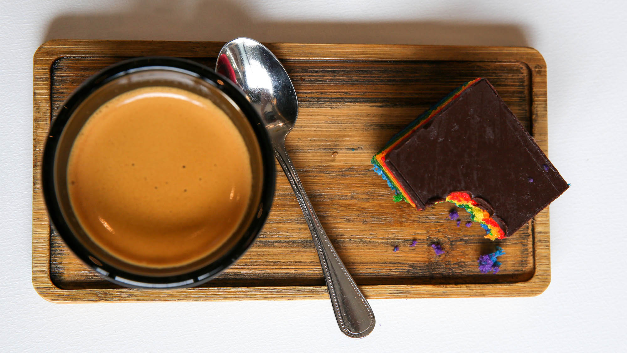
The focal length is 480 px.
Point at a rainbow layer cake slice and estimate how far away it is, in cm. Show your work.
Pixel: (471, 161)
Edges: (394, 137), (565, 189)
Apparent span = √((565 - 394)² + (189 - 137)²) = 179 px
True span ≈ 7.4 cm
Depth = focal length · true span / apparent span = 480 · 7.4 / 179 = 19.8 cm
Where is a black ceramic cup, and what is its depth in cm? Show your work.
Pixel: (126, 83)
Edges: (138, 59), (175, 287)
Apparent span = √((175 - 138)² + (287 - 59)²) = 231 px
True span ≈ 8.5 cm
Depth = focal length · true span / apparent span = 480 · 8.5 / 231 = 17.7 cm
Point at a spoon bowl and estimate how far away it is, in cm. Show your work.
Pixel: (260, 83)
Edges: (232, 40), (292, 127)
Apparent span = √((292 - 232)² + (127 - 40)²) = 106 px
True span ≈ 4.5 cm
Depth = focal length · true span / apparent span = 480 · 4.5 / 106 = 20.4 cm
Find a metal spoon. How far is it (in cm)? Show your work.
Pixel: (278, 125)
Edges: (240, 38), (361, 336)
Apparent span = √((361 - 240)² + (336 - 38)²) = 322 px
True span ≈ 13.7 cm
Depth = focal length · true span / apparent span = 480 · 13.7 / 322 = 20.4 cm
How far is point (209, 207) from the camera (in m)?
0.182
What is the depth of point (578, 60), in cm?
23.6
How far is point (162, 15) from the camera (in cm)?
22.0
